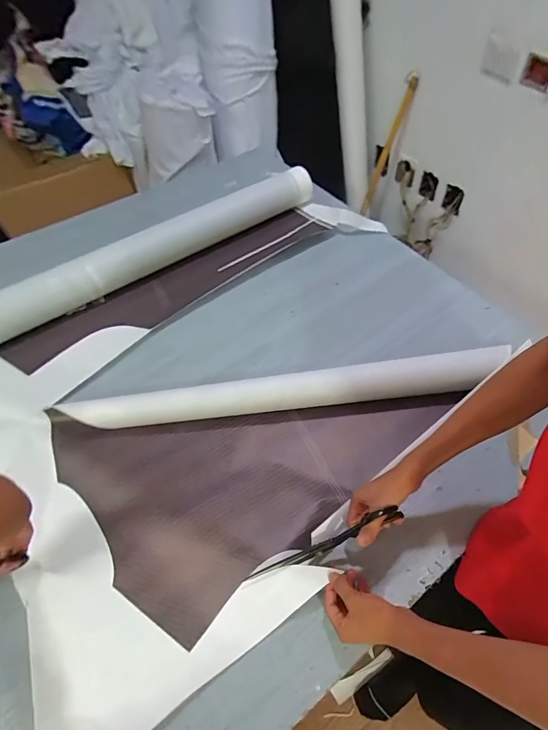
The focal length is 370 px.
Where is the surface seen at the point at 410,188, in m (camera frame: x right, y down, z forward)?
(0.614, -0.732, 1.721)

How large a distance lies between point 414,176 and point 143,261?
134.8 cm

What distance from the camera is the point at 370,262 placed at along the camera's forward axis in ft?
3.11

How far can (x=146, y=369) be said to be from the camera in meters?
0.78

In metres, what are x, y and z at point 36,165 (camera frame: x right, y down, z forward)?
(-0.913, -0.737, 1.780)

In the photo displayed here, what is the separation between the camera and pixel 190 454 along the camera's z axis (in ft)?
2.11

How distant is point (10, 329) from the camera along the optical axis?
2.779ft

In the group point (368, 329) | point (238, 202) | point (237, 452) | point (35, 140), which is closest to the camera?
point (237, 452)

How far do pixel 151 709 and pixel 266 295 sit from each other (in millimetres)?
778

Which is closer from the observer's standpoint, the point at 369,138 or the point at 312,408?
the point at 312,408

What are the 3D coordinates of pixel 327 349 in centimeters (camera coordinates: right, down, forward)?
(11.9, -2.1, 78.6)

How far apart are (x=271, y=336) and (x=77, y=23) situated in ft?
4.74

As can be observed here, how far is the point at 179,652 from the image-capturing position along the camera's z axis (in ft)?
1.47

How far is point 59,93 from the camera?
1.62 metres

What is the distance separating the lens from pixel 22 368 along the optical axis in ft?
2.66

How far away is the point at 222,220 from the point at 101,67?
1.00 meters

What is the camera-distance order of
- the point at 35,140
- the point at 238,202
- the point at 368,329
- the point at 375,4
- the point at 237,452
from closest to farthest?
1. the point at 237,452
2. the point at 368,329
3. the point at 238,202
4. the point at 375,4
5. the point at 35,140

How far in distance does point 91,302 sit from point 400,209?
1.54 meters

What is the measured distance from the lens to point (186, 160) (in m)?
1.55

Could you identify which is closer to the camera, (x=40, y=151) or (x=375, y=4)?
(x=375, y=4)

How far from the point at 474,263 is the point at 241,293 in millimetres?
1234

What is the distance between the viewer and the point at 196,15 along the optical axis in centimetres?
149.9

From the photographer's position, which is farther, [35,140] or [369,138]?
[369,138]
